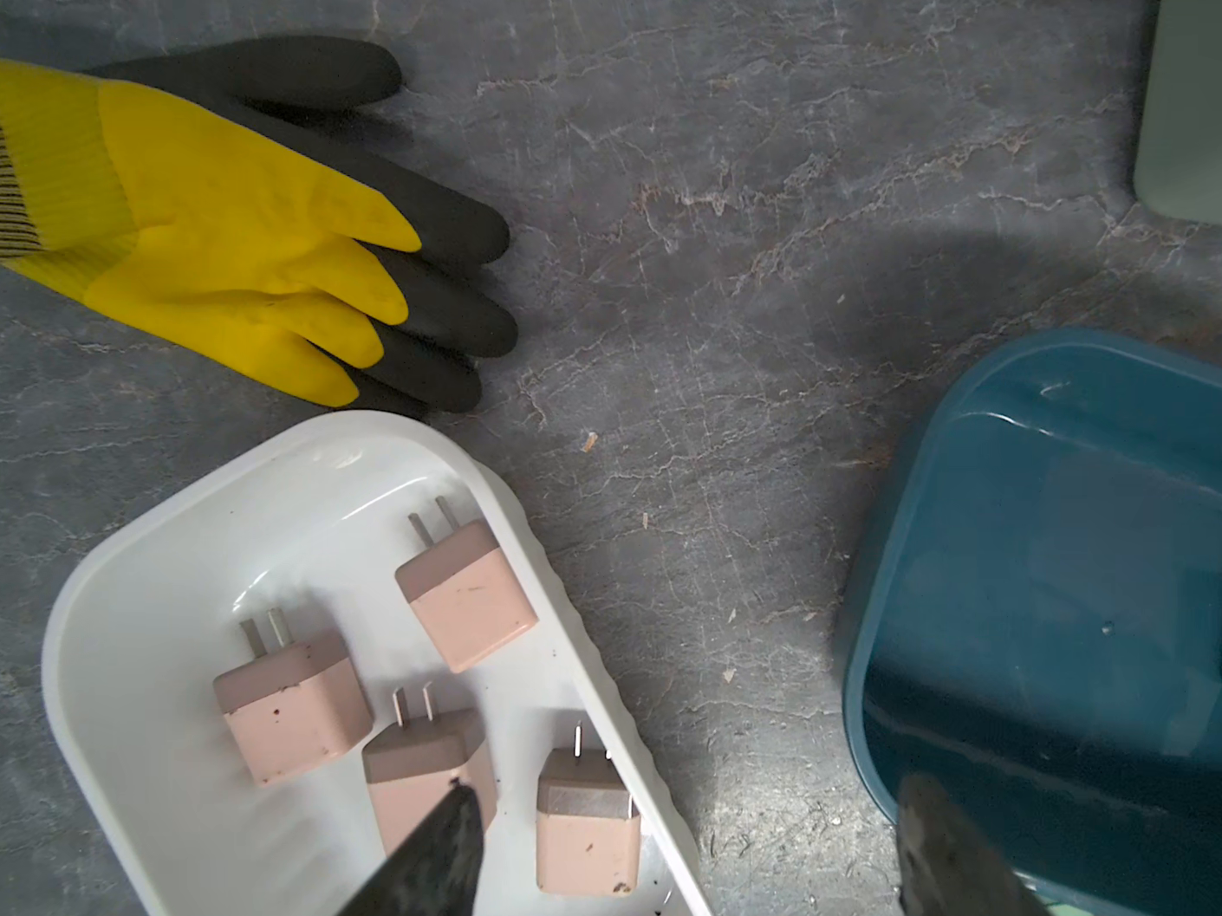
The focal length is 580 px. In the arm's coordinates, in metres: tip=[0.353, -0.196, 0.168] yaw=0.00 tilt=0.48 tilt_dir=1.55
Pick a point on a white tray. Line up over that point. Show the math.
White tray: at (146, 810)
Going straight down, the gripper lands at: (673, 635)
Gap right in the image ~ -0.181 m
Gap up in the image ~ -0.045 m
Image right, in the arm's axes = (cos(yaw), sin(yaw)) = (cos(0.00), sin(0.00)) = (1.000, 0.000)
Image up, in the arm's axes = (-sin(yaw), cos(yaw)) = (0.000, 1.000)
Move = gap right * image right + gap up * image up = -0.181 * (1.000, 0.000) + (-0.045) * (0.000, 1.000) = (-0.181, -0.045) m
Target = tip + move = (0.353, -0.196) + (-0.181, -0.045) = (0.172, -0.241) m
Distance to move = sqrt((-0.181)**2 + (-0.045)**2) = 0.187 m
Lined up before the move (within 0.02 m)? 0.187 >= 0.02, so no
